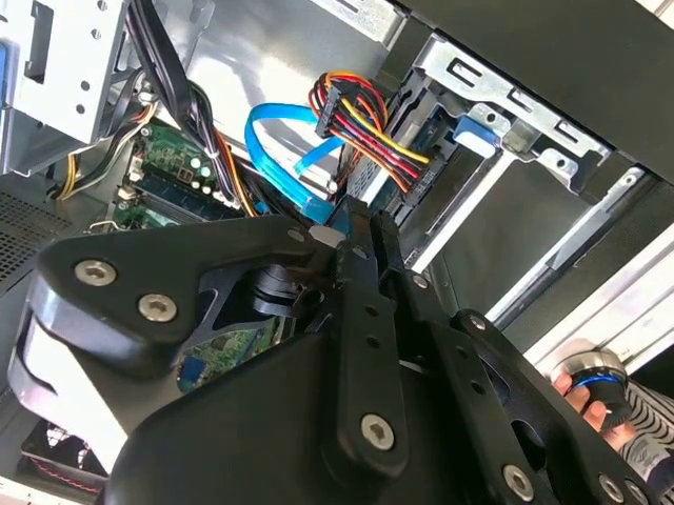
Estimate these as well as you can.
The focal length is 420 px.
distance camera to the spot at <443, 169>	0.18 m.
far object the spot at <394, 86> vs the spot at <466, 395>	The spot at <394, 86>.
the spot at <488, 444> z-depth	0.07 m.
